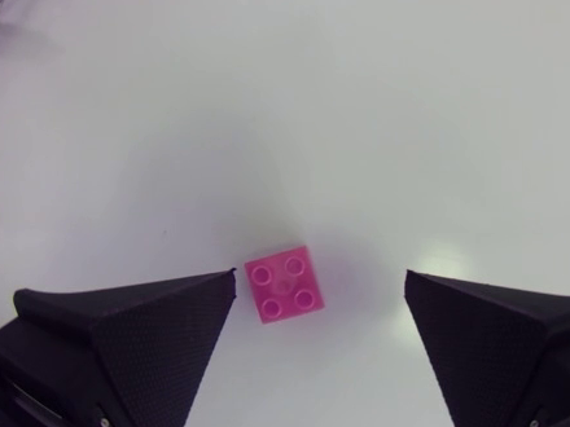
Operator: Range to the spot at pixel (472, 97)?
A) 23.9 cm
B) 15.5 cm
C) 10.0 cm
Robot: B
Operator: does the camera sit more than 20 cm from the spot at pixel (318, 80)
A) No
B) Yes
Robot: A
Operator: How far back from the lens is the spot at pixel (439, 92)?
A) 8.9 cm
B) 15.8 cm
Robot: B
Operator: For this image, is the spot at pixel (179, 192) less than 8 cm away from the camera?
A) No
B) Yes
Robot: A
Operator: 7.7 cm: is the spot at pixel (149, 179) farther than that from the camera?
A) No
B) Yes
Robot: B
